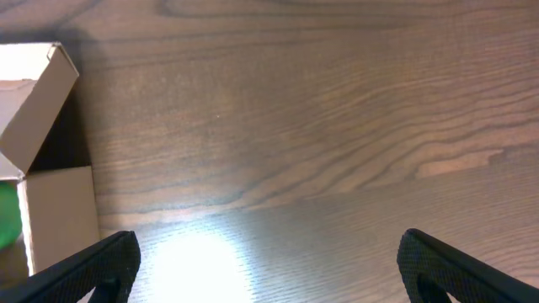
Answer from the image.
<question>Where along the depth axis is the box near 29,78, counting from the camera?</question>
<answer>30.7cm</answer>
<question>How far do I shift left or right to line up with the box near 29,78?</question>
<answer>27.2cm left</answer>
